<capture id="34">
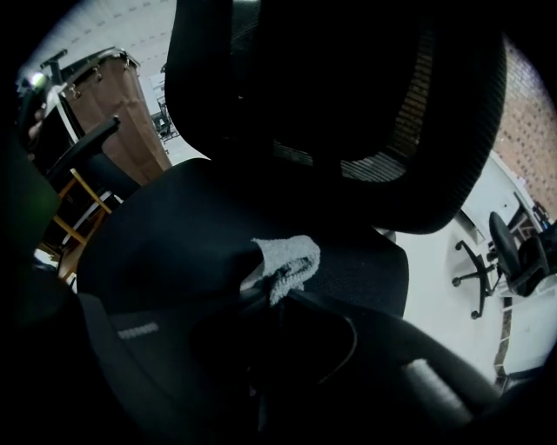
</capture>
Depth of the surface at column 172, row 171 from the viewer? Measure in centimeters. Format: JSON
{"result_cm": 26.0}
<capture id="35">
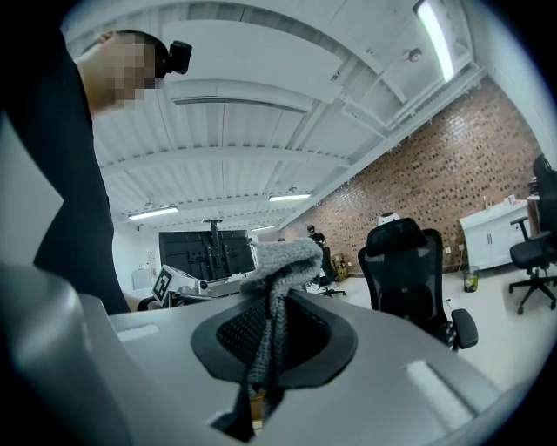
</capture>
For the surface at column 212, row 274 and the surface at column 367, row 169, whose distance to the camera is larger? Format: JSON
{"result": "surface at column 367, row 169"}
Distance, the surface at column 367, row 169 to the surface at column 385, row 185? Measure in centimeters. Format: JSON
{"result_cm": 54.4}
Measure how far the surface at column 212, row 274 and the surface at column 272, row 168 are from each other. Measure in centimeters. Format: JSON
{"result_cm": 221.6}
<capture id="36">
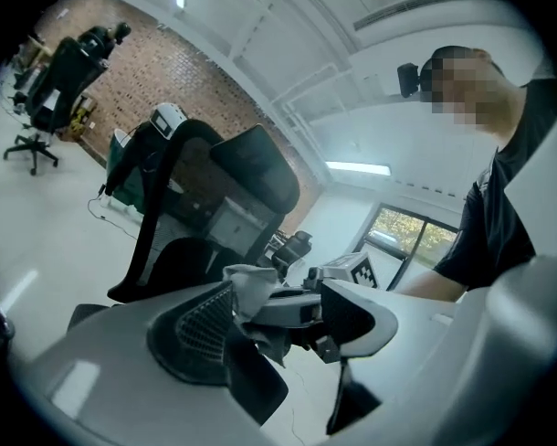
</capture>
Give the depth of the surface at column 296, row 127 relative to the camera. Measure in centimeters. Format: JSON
{"result_cm": 234.8}
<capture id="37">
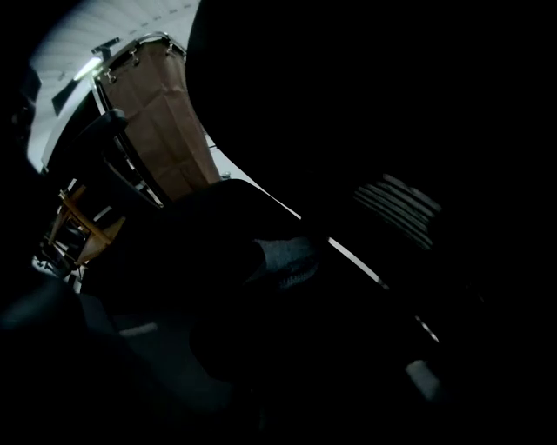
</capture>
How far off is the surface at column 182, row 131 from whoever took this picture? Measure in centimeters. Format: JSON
{"result_cm": 41.2}
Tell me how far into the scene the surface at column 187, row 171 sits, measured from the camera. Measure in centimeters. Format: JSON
{"result_cm": 54.1}
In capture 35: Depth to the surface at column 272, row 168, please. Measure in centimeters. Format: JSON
{"result_cm": 262.0}
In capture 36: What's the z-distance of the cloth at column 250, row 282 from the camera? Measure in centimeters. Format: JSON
{"result_cm": 14.8}
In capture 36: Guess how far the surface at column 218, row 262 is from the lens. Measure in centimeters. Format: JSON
{"result_cm": 44.5}
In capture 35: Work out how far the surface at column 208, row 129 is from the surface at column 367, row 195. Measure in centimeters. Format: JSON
{"result_cm": 319.3}
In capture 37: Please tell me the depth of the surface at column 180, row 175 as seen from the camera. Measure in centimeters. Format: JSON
{"result_cm": 54.1}
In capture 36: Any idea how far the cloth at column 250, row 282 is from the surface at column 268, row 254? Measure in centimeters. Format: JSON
{"result_cm": 288.1}
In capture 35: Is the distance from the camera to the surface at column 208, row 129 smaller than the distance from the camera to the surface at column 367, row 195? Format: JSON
{"result": true}
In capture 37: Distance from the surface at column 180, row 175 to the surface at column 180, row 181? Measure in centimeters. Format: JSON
{"result_cm": 3.5}
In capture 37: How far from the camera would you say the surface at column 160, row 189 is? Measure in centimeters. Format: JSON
{"result_cm": 52.8}
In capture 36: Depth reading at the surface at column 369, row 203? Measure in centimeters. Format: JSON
{"result_cm": 240.9}
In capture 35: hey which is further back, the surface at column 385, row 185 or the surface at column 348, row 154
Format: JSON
{"result": "surface at column 348, row 154"}
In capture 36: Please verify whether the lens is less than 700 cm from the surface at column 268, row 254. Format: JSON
{"result": true}
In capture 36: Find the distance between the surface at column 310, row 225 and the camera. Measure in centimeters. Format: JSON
{"result_cm": 315.0}
